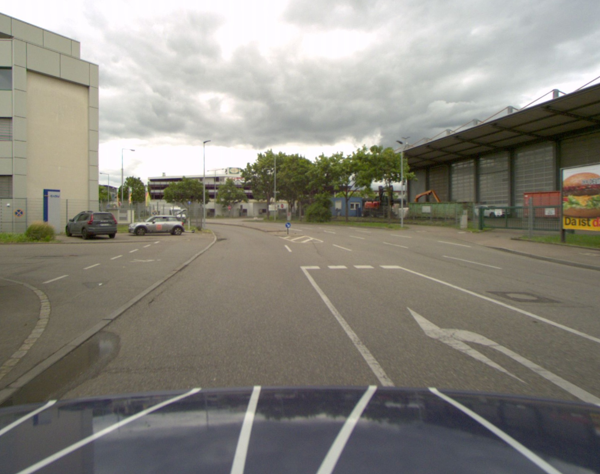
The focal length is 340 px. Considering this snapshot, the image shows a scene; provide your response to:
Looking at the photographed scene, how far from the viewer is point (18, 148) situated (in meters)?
20.8

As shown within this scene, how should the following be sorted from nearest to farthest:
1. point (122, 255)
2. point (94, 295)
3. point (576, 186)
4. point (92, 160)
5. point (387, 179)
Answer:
point (94, 295) → point (122, 255) → point (576, 186) → point (92, 160) → point (387, 179)

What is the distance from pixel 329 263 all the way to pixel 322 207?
36556 millimetres

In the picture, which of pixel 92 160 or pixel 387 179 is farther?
pixel 387 179

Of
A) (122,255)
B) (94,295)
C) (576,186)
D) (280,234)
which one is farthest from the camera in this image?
(280,234)

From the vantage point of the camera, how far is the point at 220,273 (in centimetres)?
976

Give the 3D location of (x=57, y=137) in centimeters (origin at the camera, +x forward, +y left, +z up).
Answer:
(2358, 1859, 760)

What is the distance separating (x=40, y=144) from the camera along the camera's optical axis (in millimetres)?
22138

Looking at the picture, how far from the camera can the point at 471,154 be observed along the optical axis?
46.2 metres

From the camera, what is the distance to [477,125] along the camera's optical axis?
36.1 metres

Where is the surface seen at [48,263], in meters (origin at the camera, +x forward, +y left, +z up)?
(10.78, 8.64, -0.93)

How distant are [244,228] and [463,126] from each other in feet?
81.7

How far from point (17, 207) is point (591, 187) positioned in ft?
102

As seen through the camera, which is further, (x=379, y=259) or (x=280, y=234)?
(x=280, y=234)

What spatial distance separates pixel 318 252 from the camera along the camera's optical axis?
13239 mm

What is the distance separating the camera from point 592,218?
1494cm

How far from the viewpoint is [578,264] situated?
1188 centimetres

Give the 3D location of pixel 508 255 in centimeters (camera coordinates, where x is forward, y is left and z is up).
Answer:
(1383, -757, -64)

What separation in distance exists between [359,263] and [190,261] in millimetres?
5890

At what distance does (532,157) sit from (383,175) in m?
16.4

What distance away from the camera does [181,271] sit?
9759 millimetres

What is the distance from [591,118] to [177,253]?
35.6 meters

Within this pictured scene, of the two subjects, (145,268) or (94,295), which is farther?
(145,268)
